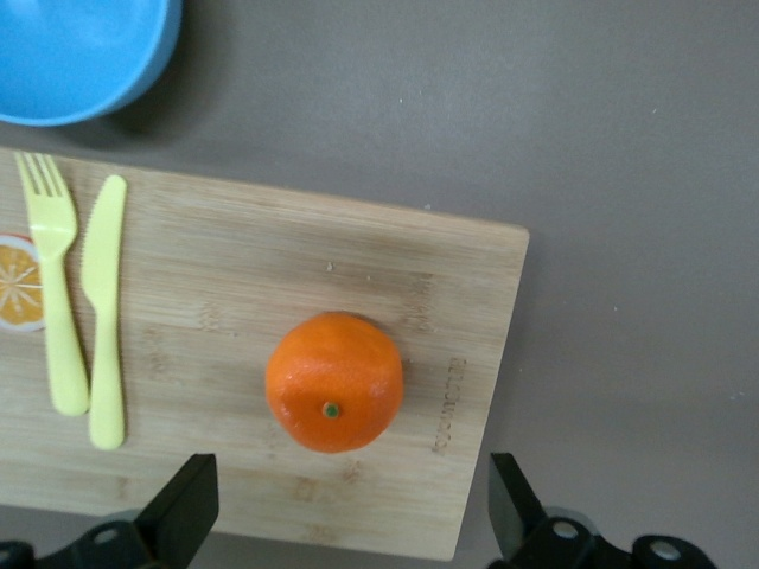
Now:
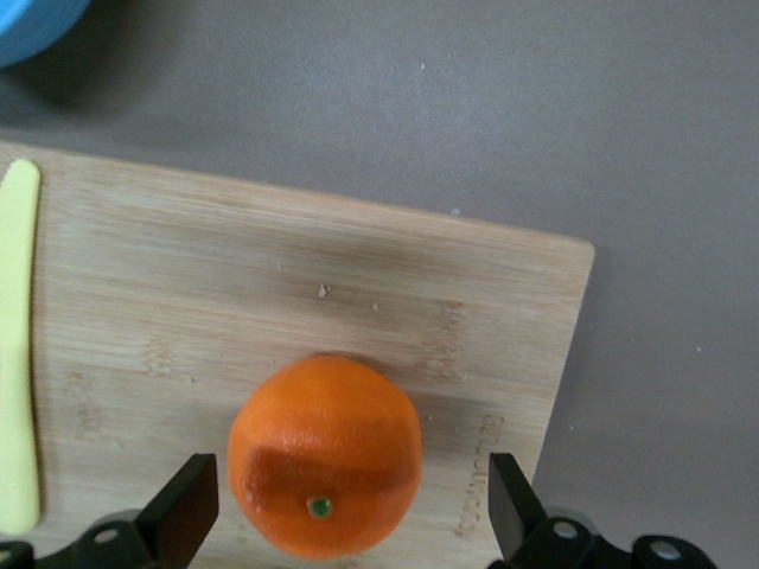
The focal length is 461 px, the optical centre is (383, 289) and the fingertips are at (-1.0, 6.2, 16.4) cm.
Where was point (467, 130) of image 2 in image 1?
[435, 146]
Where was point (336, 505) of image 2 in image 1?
[342, 410]
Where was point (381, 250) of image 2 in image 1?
[372, 236]
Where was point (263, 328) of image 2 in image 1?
[287, 295]
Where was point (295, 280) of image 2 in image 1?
[310, 259]
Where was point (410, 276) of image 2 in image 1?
[394, 255]
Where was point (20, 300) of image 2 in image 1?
[112, 277]
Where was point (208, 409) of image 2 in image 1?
[246, 356]
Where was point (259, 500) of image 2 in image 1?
[289, 408]
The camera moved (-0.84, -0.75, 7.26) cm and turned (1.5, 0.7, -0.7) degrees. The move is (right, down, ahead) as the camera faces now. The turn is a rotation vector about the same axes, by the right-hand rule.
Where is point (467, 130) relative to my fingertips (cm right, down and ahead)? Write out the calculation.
In image 1: (435, 146)
Lens distortion: small
With the camera's turn undone = (435, 146) rotated by (-1.5, -0.7, 0.7) degrees = (431, 160)
Shift in x = 431 − 467 = -36 px
Pixels from centre = 431 − 383 = 48 px
Depth = (focal length × move right − pixels from centre × move ahead) / shift = (461 × (-0.84) − 48 × 7.26) / (-36) = (-387.24 − 348.48) / (-36) = -735.72 / (-36) = 20.4 cm
Right of the camera = (x − centre x) × depth / focal length = (467 − 383) × 20.4 / 461 = 3.7 cm
Down from the camera = (y − centre y) × depth / focal length = (130 − 289) × 20.4 / 461 = -7.0 cm
Offset = (right, down, depth) − fingertips = (3.7, -7.0, 20.4) − (-1.0, 6.2, 16.4) = (4.7, -13.2, 4.0) cm
Is that point where the fingertips would close? no
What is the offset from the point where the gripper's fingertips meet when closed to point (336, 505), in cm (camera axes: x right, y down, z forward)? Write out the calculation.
In image 1: (342, 410)
Lens distortion: small
With the camera's turn undone = (342, 410) rotated by (-1.5, -0.7, 0.7) degrees = (334, 423)
Shift in y = 423 − 505 = -82 px
Pixels from centre = 423 − 289 = 134 px
Depth = (focal length × move down − pixels from centre × move ahead) / shift = (461 × (-0.75) − 134 × 7.26) / (-82) = (-345.75 − 972.84) / (-82) = -1318.59 / (-82) = 16.1 cm
Right of the camera = (x − centre x) × depth / focal length = (336 − 383) × 16.1 / 461 = -1.6 cm
Down from the camera = (y − centre y) × depth / focal length = (505 − 289) × 16.1 / 461 = 7.5 cm
Offset = (right, down, depth) − fingertips = (-1.6, 7.5, 16.1) − (-1.0, 6.2, 16.4) = (-0.6, 1.3, -0.3) cm
Is that point where the fingertips would close? maybe
